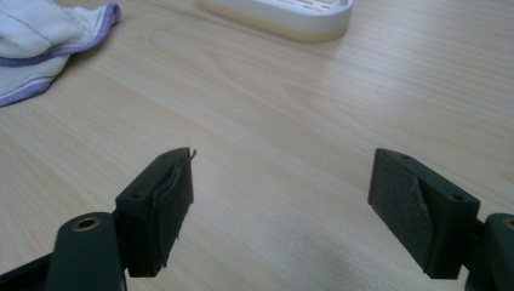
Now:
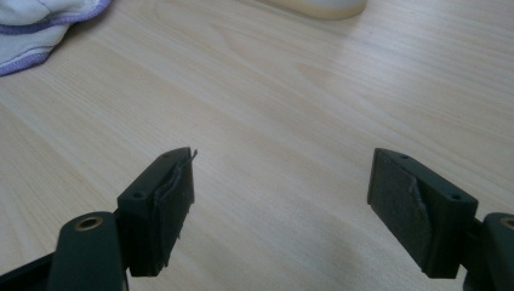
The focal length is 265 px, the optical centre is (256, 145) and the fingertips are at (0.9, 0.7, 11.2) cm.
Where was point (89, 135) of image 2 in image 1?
[89, 159]
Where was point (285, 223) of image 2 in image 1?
[277, 237]
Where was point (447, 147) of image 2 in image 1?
[427, 159]
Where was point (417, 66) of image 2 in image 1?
[396, 83]
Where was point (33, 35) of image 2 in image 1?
[36, 67]
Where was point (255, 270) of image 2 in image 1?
[249, 283]
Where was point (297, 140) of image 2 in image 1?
[287, 157]
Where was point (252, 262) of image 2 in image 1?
[247, 275]
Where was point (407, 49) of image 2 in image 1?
[387, 68]
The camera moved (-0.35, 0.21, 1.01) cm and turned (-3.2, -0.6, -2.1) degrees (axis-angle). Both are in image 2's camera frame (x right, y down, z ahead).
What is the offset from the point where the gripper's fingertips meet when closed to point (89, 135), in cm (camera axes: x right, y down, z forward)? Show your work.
In image 1: (89, 159)
Lens distortion: small
With the camera's turn undone = (89, 159) rotated by (3.2, 0.6, 2.1) degrees = (93, 138)
Parallax in x = 93 - 89 = 4 px, too small to triangulate
Depth ≈ 16.7 cm
Right of the camera ≈ -10.7 cm
Down from the camera ≈ -0.7 cm
Offset = (right, down, depth) - fingertips = (-10.7, -0.7, 16.7) - (0.9, 0.7, 11.2) = (-11.6, -1.4, 5.5) cm
Between the fingers? no
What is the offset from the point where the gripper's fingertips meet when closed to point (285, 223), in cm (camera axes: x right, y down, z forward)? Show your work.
In image 1: (277, 237)
Lens distortion: small
With the camera's turn undone = (277, 237) rotated by (3.2, 0.6, 2.1) degrees = (276, 222)
Parallax in x = 276 - 285 = -9 px, too small to triangulate
Depth ≈ 13.1 cm
Right of the camera = (x - centre x) × depth / focal length = (285 - 256) × 13.1 / 265 = 1.4 cm
Down from the camera = (y - centre y) × depth / focal length = (223 - 145) × 13.1 / 265 = 3.9 cm
Offset = (right, down, depth) - fingertips = (1.4, 3.9, 13.1) - (0.9, 0.7, 11.2) = (0.5, 3.2, 1.9) cm
Between the fingers? no
